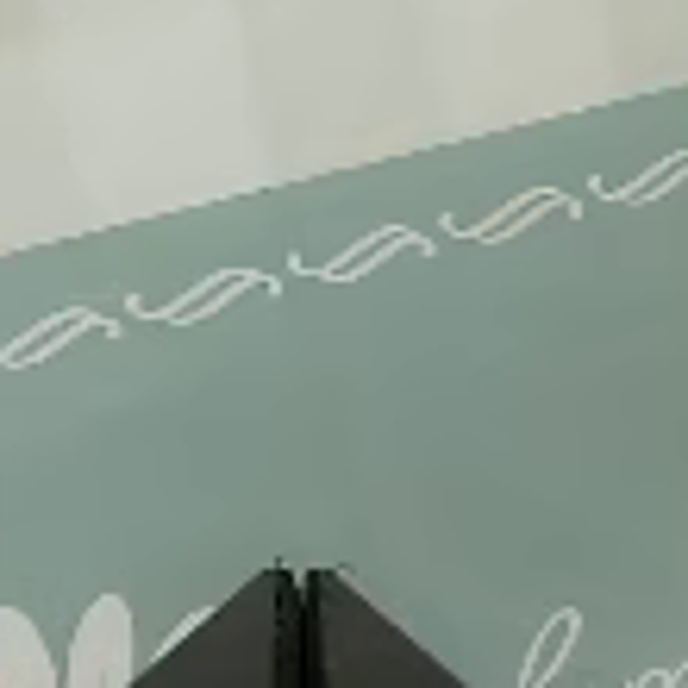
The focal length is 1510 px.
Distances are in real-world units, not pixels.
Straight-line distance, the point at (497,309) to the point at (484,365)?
About 0.013 meters.

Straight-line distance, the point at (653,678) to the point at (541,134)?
About 0.132 meters.

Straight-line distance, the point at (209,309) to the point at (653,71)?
About 0.112 meters.

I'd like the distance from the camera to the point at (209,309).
About 0.318 meters.

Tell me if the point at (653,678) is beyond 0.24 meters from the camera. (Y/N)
Y.

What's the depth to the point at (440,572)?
About 0.339 meters.

